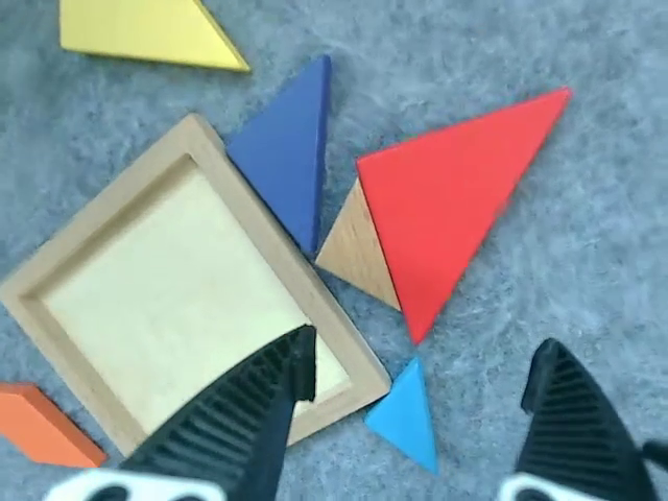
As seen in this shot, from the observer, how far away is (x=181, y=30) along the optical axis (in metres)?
0.157

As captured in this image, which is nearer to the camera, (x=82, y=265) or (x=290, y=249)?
(x=290, y=249)

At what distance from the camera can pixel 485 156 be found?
0.474 ft

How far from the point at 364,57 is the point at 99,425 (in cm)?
20.0

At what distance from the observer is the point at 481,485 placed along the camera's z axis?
0.608 feet

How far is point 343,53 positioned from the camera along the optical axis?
0.512ft

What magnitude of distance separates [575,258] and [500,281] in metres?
0.025

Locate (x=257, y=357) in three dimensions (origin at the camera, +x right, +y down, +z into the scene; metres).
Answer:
(-0.020, 0.024, 0.106)

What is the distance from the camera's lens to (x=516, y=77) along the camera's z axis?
14.7 centimetres

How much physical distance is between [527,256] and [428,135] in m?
0.053

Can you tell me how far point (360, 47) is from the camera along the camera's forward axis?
15.4cm

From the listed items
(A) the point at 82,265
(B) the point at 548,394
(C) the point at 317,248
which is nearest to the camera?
(B) the point at 548,394

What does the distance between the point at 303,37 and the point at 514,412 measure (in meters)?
0.153

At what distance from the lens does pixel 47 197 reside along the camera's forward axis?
19.6 centimetres

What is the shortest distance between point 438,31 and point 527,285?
0.289 feet

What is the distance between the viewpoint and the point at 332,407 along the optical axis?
18.1 centimetres

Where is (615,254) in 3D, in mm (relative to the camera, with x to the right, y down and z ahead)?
(87, 1, 153)

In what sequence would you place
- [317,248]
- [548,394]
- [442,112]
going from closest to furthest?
[548,394], [442,112], [317,248]

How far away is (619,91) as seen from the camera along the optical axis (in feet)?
0.464

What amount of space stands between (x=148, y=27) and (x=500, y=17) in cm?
11.4

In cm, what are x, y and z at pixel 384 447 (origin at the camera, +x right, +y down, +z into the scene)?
(1.6, 7.9, 19.1)

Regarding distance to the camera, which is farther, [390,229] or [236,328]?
[236,328]

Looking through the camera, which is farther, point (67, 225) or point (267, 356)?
point (67, 225)
